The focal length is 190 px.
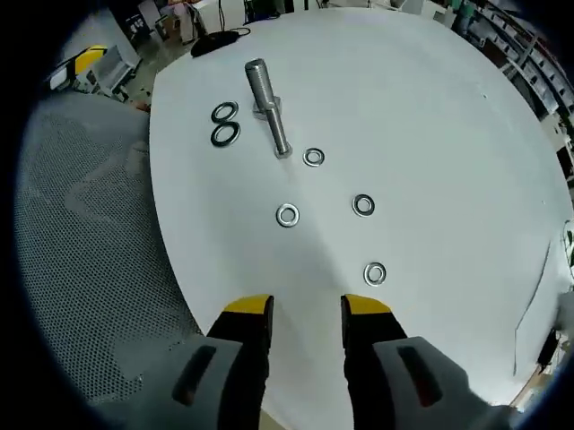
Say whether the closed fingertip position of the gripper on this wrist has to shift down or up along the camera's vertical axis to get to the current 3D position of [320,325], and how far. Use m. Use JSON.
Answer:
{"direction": "down", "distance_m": 0.035}

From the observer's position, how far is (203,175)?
17.6 cm

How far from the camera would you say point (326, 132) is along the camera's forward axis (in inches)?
6.96

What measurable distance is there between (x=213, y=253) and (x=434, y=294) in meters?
0.207

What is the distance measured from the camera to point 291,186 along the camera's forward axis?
6.50 inches

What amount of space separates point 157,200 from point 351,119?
237 mm

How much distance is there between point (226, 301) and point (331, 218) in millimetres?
117

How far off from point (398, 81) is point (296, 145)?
0.632 feet

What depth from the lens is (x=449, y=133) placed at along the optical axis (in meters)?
0.169

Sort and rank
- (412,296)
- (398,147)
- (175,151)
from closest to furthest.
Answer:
(412,296), (398,147), (175,151)

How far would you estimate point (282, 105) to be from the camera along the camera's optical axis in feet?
0.623

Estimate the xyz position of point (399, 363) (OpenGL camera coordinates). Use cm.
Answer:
(3.4, -5.1, -4.3)

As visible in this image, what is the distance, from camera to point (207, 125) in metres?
0.193

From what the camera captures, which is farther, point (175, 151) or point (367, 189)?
point (175, 151)

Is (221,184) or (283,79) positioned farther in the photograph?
(283,79)

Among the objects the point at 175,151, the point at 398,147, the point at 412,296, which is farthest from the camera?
the point at 175,151

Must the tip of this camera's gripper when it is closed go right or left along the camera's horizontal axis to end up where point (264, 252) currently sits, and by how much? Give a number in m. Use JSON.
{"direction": "left", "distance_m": 0.041}

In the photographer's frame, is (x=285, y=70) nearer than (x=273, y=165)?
No

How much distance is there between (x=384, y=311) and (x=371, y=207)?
94 millimetres

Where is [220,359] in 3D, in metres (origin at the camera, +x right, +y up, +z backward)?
(-0.029, -0.052, -0.049)

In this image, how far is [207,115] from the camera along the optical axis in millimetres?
199

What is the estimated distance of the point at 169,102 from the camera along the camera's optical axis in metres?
0.221

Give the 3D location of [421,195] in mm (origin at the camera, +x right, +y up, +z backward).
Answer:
(117, 18, -154)

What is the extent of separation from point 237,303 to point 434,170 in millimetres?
211

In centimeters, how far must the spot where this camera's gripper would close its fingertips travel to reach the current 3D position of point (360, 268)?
4.3

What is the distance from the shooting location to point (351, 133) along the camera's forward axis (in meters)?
0.174

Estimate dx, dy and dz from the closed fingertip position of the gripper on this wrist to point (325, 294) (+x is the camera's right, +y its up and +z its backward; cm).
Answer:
(0.9, -0.9, -1.4)
